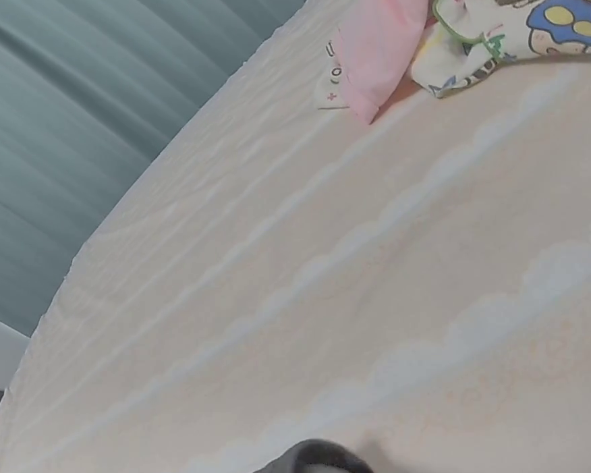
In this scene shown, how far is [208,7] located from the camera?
1.205m

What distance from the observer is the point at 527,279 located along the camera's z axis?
0.346 feet

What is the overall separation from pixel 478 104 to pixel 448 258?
0.096m

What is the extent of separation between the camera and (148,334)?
272mm

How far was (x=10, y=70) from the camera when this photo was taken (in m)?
1.132

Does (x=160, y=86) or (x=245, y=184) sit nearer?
(x=245, y=184)

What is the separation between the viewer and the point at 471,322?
0.109m

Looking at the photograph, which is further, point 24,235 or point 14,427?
point 24,235

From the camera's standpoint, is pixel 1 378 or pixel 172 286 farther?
pixel 1 378

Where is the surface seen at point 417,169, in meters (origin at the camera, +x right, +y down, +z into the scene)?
(0.061, -0.034, 0.176)

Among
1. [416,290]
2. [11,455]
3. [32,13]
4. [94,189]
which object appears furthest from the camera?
[94,189]

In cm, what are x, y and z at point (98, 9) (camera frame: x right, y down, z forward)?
(-70.0, -91.1, 111.2)

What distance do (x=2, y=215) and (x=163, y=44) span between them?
1.230 metres

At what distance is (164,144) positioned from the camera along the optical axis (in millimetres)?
1464

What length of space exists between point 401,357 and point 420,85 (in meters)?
0.165

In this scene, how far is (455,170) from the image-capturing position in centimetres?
15.8

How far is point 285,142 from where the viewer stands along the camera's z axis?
32.9 centimetres

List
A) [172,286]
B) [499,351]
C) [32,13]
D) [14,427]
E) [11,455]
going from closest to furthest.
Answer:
[499,351] < [172,286] < [11,455] < [14,427] < [32,13]

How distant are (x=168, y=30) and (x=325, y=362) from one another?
1.460m

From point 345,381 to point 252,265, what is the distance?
117 millimetres

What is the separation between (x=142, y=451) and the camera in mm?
174

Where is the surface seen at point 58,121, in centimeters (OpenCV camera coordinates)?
(-100.7, -54.5, 130.2)

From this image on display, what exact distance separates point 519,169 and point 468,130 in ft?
0.139
